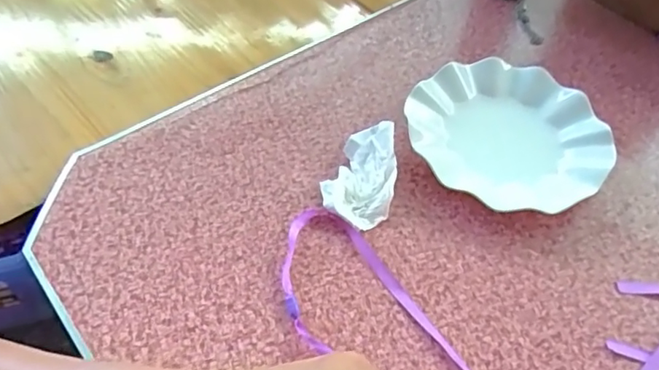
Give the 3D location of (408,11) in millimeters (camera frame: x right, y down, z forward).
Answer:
(92, -203, 625)

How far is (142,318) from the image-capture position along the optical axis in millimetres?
399

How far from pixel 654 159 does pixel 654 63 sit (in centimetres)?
14.7

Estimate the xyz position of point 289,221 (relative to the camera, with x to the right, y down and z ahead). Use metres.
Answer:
(-0.033, 0.029, 0.450)

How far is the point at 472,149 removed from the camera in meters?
0.498

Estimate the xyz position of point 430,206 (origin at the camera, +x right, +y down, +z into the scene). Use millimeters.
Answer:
(87, 19, 465)

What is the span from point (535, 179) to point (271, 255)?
0.237m

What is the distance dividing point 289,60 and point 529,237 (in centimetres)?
29.6

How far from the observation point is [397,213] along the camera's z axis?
459 mm

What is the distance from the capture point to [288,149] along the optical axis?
49.9 centimetres

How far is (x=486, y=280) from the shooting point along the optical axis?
42.3 centimetres

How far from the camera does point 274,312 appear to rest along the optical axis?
15.88 inches

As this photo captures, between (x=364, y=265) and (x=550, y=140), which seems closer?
(x=364, y=265)

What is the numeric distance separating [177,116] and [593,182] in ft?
1.252

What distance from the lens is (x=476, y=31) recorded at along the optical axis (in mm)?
605

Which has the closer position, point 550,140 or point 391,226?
point 391,226

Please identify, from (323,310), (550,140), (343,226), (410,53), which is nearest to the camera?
(323,310)

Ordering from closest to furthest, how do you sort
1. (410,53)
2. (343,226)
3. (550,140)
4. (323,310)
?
(323,310) < (343,226) < (550,140) < (410,53)

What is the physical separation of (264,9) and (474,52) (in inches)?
11.70

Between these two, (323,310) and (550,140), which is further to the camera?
(550,140)

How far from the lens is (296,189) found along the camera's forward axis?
472mm

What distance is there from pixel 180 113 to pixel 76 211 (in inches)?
5.12

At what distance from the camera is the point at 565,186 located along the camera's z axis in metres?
0.461
